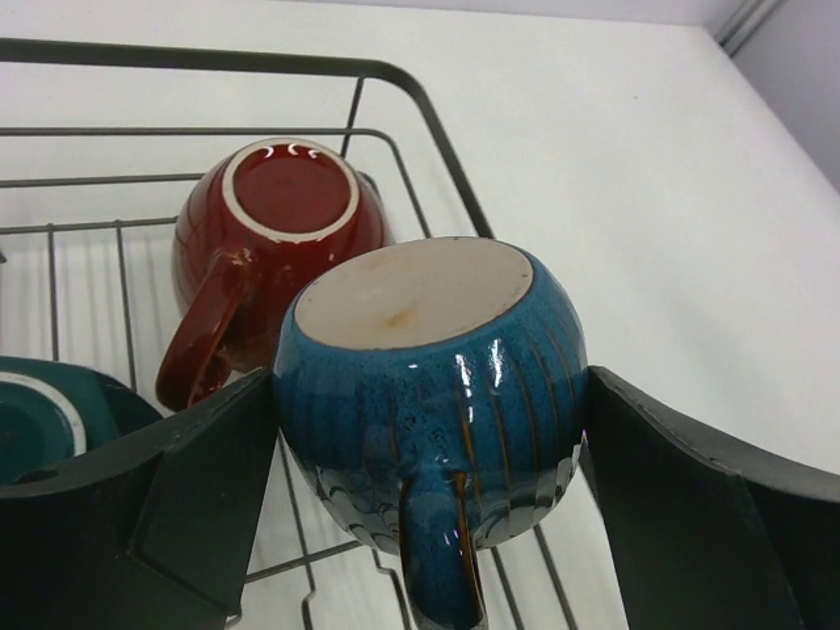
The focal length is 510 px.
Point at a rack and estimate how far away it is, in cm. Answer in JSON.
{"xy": [260, 570], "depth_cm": 23.4}
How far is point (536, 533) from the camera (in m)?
0.282
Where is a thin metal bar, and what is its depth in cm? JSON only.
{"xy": [121, 248], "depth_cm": 28.8}
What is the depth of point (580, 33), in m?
0.549
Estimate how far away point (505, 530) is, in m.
0.116
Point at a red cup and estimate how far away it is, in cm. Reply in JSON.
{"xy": [284, 210], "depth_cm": 20.8}
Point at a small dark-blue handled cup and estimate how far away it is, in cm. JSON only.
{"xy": [429, 366], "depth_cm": 10.4}
